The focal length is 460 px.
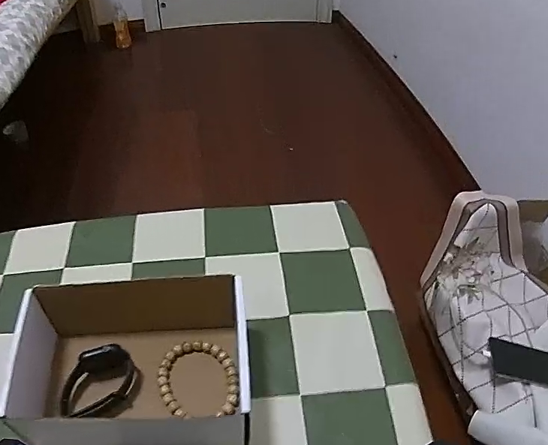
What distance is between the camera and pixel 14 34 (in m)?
1.05

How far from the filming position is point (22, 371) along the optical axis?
0.31 m

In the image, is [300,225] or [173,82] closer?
[300,225]

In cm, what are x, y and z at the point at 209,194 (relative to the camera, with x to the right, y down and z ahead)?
(-17.2, -7.7, 125.1)

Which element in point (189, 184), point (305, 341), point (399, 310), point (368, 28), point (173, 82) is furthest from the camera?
point (368, 28)

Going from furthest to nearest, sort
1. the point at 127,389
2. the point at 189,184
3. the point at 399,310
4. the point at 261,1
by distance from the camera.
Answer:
the point at 261,1 → the point at 189,184 → the point at 399,310 → the point at 127,389

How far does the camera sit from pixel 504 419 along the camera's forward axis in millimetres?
595

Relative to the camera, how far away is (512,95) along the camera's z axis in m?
1.01

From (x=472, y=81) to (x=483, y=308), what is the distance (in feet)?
2.39

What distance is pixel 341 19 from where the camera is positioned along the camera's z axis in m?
2.23

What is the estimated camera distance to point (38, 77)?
72.82 inches

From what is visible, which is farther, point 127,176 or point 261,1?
point 261,1

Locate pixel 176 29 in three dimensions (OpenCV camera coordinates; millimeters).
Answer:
(-469, -1012, 2209)

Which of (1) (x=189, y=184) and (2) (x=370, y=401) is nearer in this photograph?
(2) (x=370, y=401)

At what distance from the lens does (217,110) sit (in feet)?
5.18

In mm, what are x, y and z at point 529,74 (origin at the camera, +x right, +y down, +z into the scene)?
(593, -368, 924)

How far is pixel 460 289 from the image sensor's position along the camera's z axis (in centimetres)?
76.4

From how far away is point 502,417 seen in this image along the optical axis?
600 mm

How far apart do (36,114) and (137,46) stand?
0.67 metres

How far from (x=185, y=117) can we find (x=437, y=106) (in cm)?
83.4

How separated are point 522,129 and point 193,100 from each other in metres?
1.10

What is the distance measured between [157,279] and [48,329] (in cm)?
11.9

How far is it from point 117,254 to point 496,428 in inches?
22.91
